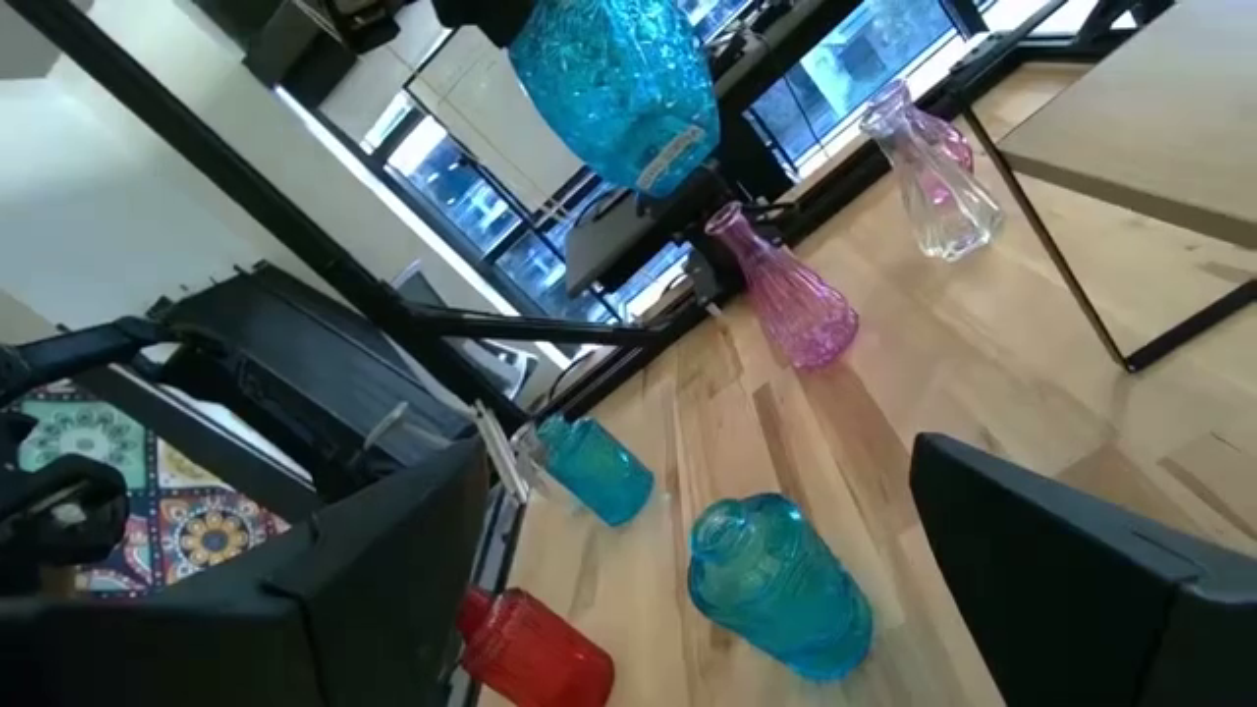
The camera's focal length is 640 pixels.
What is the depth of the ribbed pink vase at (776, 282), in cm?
52.2
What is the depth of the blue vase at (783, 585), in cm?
30.7
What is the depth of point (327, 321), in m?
3.296
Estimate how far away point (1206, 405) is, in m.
0.285
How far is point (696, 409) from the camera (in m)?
0.633
